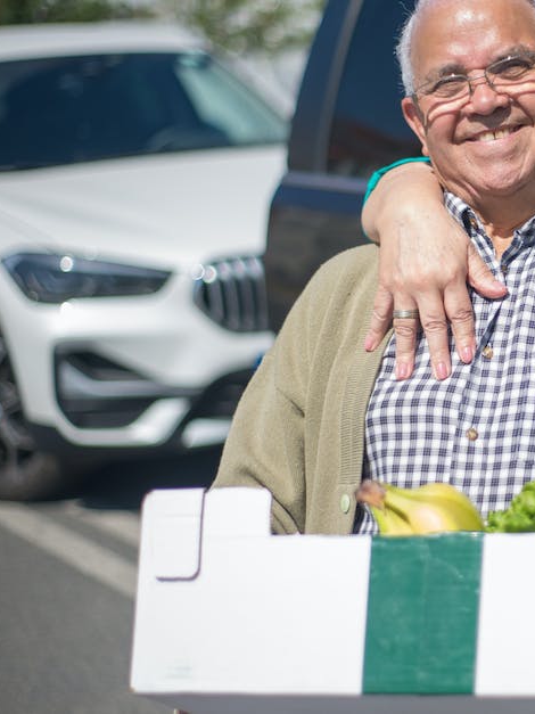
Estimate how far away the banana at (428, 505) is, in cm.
277.2
